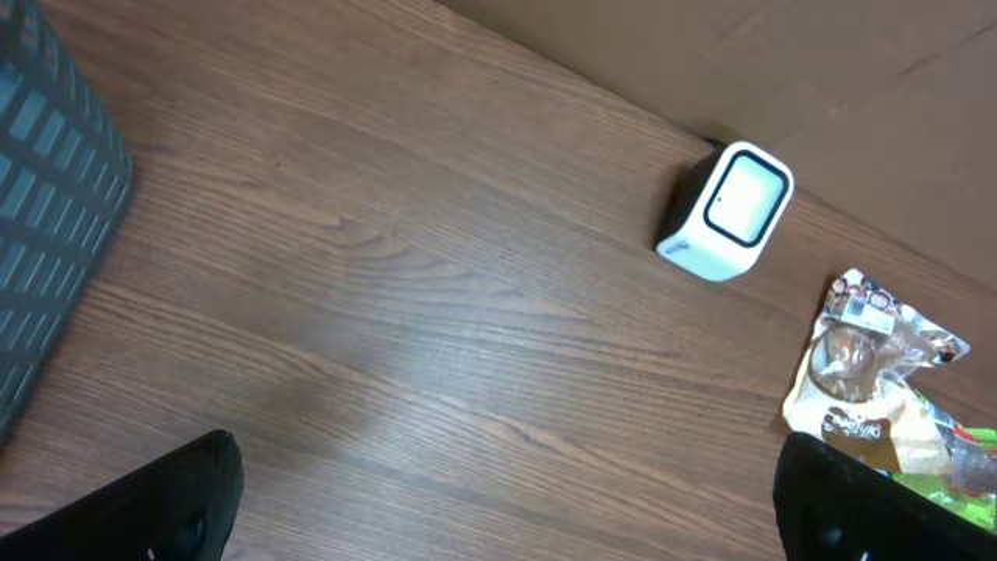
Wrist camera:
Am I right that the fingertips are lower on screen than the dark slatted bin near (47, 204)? yes
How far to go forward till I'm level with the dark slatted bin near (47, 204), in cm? 20.4
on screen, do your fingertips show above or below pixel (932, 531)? above
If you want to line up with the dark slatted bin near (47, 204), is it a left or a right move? left
